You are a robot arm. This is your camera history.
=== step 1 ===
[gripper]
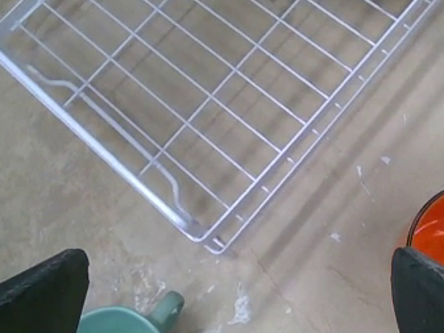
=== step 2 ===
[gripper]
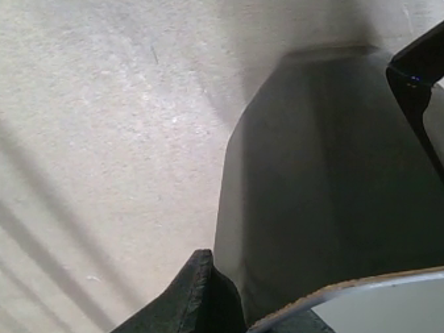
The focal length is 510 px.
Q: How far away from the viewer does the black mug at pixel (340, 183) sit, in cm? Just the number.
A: 10.7
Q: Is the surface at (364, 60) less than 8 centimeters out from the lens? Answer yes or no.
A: No
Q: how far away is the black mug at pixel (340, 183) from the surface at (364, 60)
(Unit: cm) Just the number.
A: 6.0
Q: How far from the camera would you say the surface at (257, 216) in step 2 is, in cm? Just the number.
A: 11.4
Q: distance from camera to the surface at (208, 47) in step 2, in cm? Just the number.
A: 17.4
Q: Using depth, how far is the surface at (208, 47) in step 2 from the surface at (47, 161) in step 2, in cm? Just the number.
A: 7.9
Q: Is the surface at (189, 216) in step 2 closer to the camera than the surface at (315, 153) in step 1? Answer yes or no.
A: Yes
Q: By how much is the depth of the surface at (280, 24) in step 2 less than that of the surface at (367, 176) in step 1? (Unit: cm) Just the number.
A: 21.7
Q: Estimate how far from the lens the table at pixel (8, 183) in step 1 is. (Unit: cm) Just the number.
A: 44.1
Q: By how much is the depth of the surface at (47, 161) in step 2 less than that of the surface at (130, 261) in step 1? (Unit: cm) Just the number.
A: 20.0
